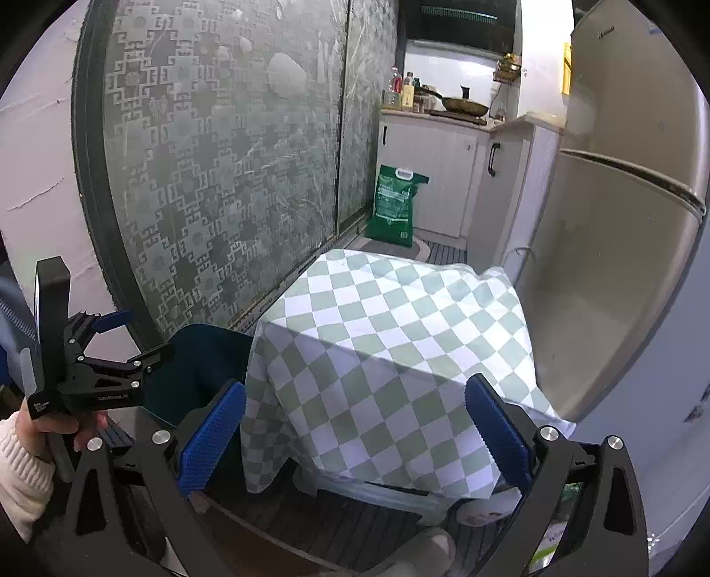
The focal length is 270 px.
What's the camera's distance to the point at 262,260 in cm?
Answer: Roughly 75.4 cm
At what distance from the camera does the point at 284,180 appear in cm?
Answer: Roughly 73.6 cm
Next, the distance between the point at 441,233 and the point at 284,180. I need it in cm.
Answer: Roughly 104.4 cm
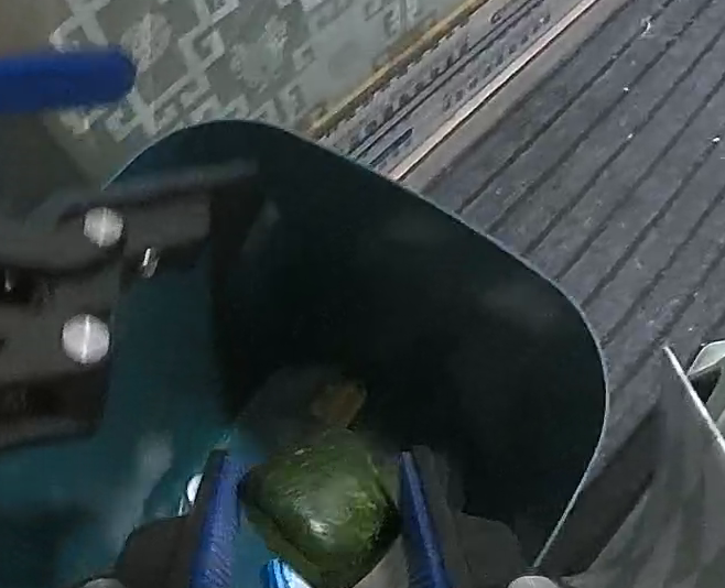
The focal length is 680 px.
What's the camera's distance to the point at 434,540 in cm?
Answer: Roughly 9.4 cm
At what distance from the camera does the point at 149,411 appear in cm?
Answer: Roughly 39.7 cm
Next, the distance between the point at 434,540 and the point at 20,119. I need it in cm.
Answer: Roughly 25.0 cm
